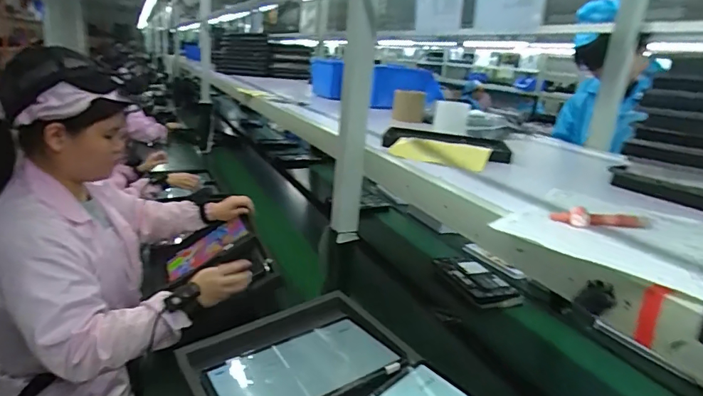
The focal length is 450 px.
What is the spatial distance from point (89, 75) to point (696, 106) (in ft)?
3.975

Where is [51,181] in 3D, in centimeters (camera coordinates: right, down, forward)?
(-66.6, -3.7, 99.5)

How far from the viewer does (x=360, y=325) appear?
0.745 m

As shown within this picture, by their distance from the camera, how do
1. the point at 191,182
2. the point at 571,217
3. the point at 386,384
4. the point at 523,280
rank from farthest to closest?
the point at 191,182
the point at 523,280
the point at 386,384
the point at 571,217

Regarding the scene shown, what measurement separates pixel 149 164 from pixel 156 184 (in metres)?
0.462

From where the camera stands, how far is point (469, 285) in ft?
4.429

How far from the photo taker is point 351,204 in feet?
2.861

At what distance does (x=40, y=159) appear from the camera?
0.997 m

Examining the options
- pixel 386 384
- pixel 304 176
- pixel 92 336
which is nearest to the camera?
pixel 386 384

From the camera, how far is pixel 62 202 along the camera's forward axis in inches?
38.02

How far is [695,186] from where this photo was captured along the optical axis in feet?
2.289

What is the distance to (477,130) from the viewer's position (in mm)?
1373

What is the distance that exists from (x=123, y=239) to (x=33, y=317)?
381 millimetres

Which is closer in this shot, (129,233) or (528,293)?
(129,233)

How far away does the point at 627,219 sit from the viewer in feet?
1.783

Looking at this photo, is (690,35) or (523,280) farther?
(523,280)

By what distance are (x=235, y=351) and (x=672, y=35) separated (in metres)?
1.292

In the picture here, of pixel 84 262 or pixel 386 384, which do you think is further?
pixel 84 262

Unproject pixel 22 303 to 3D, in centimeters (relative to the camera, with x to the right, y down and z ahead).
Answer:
(-60.7, 19.4, 82.7)

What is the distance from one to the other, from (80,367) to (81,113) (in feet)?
1.769

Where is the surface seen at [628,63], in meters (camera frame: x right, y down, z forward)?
(0.743, -0.359, 1.201)

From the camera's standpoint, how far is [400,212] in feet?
6.733

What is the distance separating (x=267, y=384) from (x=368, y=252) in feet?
2.386
